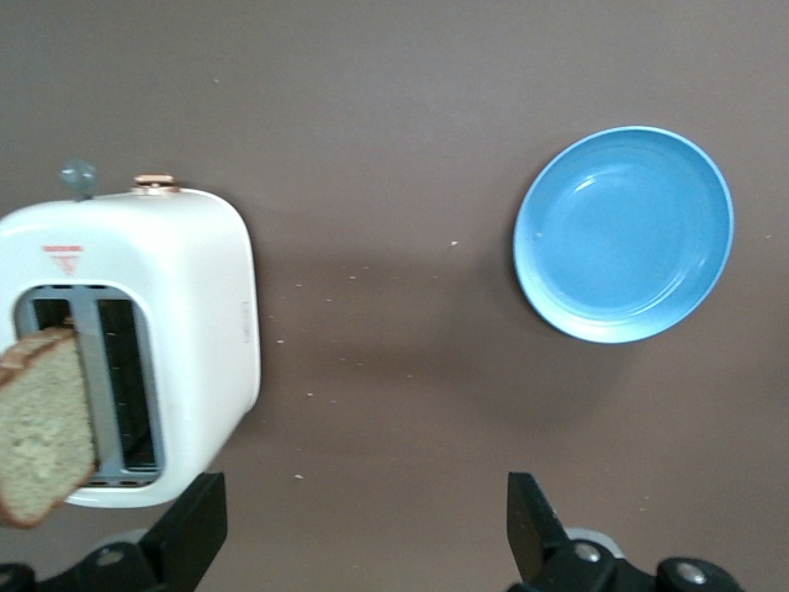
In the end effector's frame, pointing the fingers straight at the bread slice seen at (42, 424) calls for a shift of 21.1 centimeters to the left and 2.6 centimeters down.
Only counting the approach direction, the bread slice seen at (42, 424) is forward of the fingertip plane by 12.8 centimeters.
